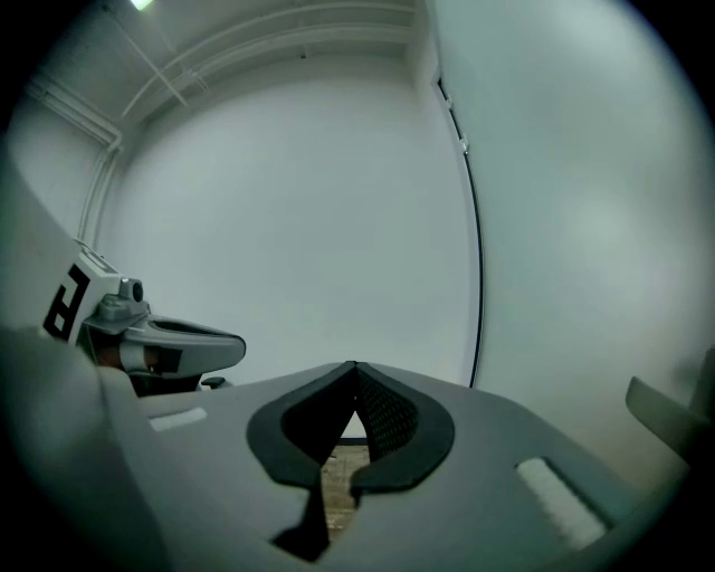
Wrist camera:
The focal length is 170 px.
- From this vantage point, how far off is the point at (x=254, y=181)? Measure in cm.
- 76.8 cm
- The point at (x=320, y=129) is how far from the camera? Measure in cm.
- 75.9 cm
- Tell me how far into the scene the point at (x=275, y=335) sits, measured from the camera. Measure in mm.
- 754 mm
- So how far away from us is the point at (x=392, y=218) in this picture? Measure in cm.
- 73.1 cm
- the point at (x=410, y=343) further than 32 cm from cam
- yes
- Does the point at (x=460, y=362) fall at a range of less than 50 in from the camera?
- yes
